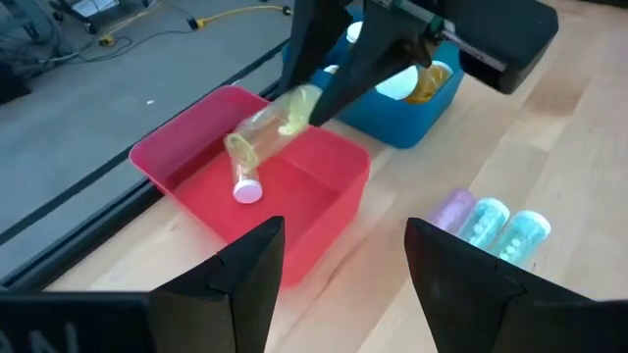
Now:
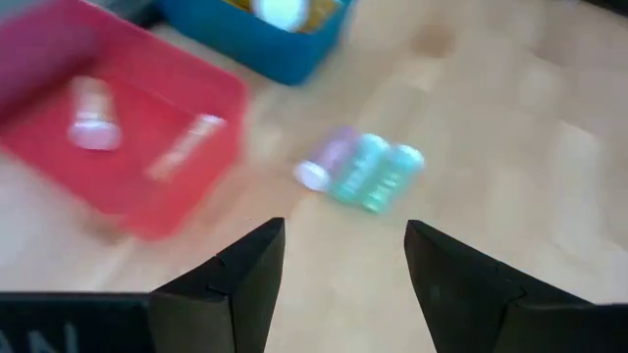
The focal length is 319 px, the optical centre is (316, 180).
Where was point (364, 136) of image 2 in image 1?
[482, 200]
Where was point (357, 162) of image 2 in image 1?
[475, 226]
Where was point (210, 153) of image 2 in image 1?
[338, 215]
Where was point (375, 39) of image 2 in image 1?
[488, 100]
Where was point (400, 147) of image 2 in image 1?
[523, 212]
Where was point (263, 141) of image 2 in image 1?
[379, 202]
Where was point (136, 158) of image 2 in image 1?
[271, 213]
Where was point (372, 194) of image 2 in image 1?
hidden
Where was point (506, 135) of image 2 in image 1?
out of view
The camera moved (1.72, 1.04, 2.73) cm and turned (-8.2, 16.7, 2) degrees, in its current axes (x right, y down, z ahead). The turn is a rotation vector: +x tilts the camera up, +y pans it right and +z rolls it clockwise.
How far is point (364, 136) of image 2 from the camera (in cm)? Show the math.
Match in image 1: (482, 200)
Lens distortion: small
With the camera's turn undone = (482, 200) rotated by (8.2, -16.7, -2) degrees = (377, 151)
Shift in y = 151 - 136 = 15 px
Pixels from centre = 151 - 180 = -29 px
Depth = (focal length * move down - pixels from centre * move ahead) / shift = (319 * 1.04 - (-29) * 2.73) / 15 = (331.76 - (-79.17)) / 15 = 410.93 / 15 = 27.4 cm
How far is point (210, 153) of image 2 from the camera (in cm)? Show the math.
Match in image 1: (338, 215)
Lens distortion: small
With the camera's turn undone = (338, 215) rotated by (8.2, -16.7, -2) degrees = (244, 170)
Shift in x = 244 - 210 = 34 px
Pixels from centre = 244 - 316 = -72 px
Depth = (focal length * move right - pixels from centre * move ahead) / shift = (319 * 1.72 - (-72) * 2.73) / 34 = (548.68 - (-196.56)) / 34 = 745.24 / 34 = 21.9 cm
